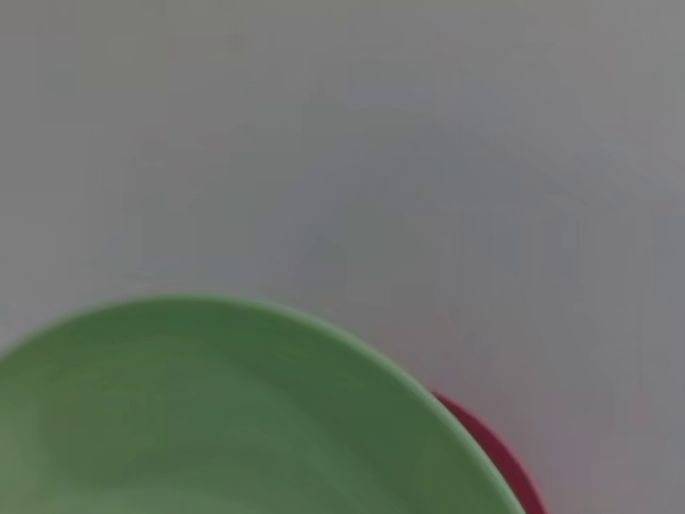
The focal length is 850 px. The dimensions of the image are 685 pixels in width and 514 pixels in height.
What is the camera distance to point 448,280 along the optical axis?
360mm

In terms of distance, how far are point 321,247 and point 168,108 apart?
89 mm

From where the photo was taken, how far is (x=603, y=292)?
35.5 centimetres

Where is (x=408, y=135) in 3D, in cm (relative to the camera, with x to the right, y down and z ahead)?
(2.7, -5.1, 35.4)

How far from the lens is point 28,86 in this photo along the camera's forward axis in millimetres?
362

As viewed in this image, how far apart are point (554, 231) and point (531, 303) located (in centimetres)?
3.1

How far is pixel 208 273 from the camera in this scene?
38.0 cm

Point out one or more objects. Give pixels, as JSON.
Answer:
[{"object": "plate", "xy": [206, 476]}]

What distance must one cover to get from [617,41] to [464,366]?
0.146 m

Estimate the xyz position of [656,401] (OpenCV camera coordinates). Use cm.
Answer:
(13.2, 6.1, 35.7)

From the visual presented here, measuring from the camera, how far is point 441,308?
362 mm

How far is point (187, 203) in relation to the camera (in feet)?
1.237

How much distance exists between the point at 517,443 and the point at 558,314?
5.9 cm

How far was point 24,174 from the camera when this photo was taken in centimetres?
36.9

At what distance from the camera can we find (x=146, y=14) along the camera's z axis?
361 mm
